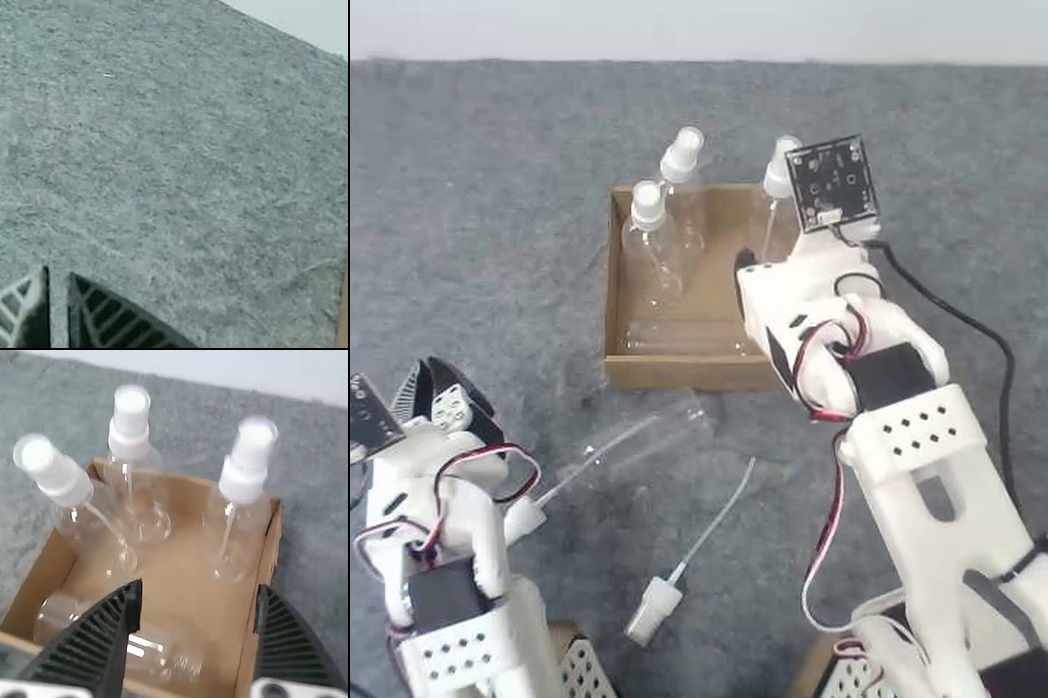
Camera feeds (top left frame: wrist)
From the camera's point of view, how much farther is the point at column 268, row 131 than the point at column 43, row 221? (in inches) Tell me briefly.
Answer:
2.9 in.
Depth reading at the point at column 35, row 233? (in inches) Tell me briefly.
Answer:
Its depth is about 9.3 in.
What's the straight distance from the point at column 16, row 173 over to the point at column 35, row 233? (in inches) Tell me briefly.
Answer:
1.2 in or so.
Find the distance between the point at column 42, row 4 and the camera. (in inches) Tell me briefly.
Answer:
I'd estimate 12.9 in.
